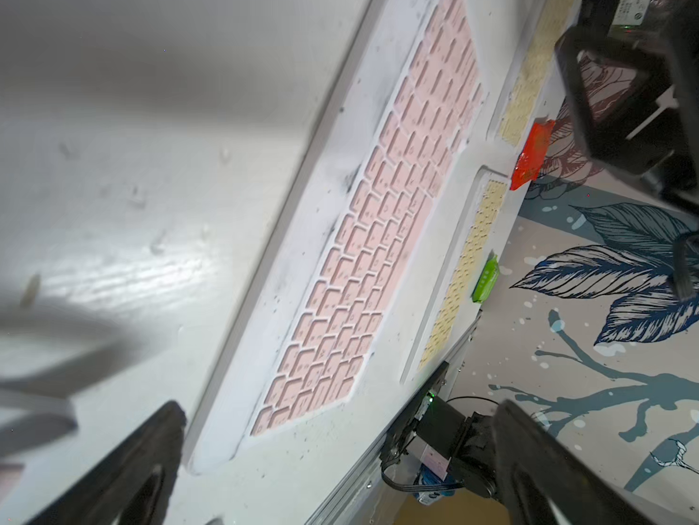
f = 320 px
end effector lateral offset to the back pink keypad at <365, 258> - right 0.017 m
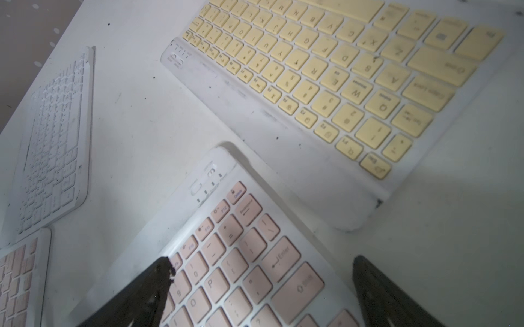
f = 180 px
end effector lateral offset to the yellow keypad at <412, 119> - right 0.082 m
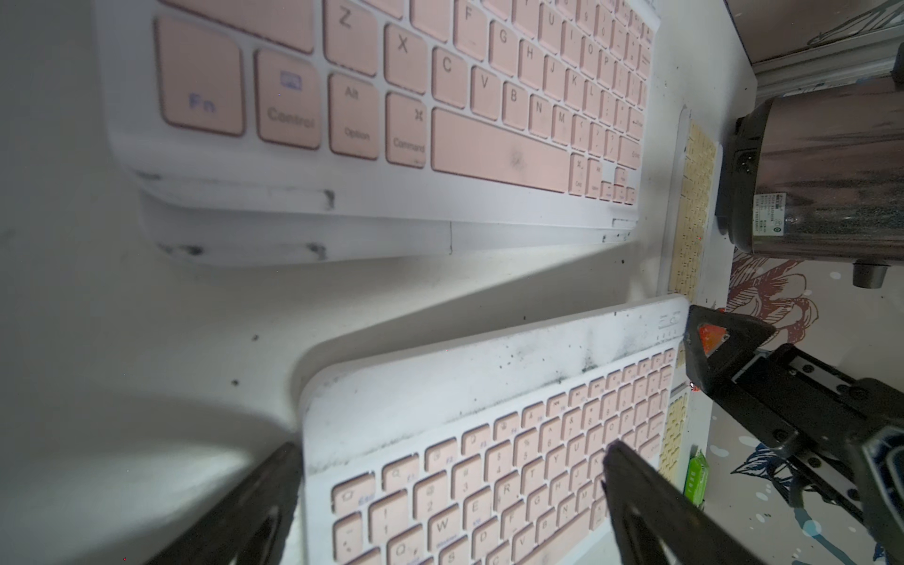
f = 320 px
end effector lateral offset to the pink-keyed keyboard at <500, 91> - right 0.018 m
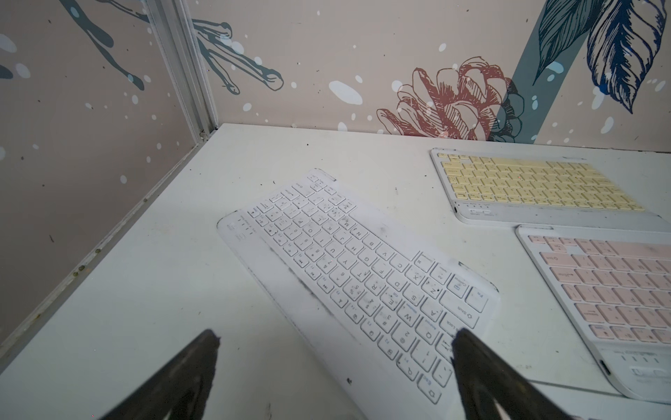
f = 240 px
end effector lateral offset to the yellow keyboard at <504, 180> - right 0.234 m
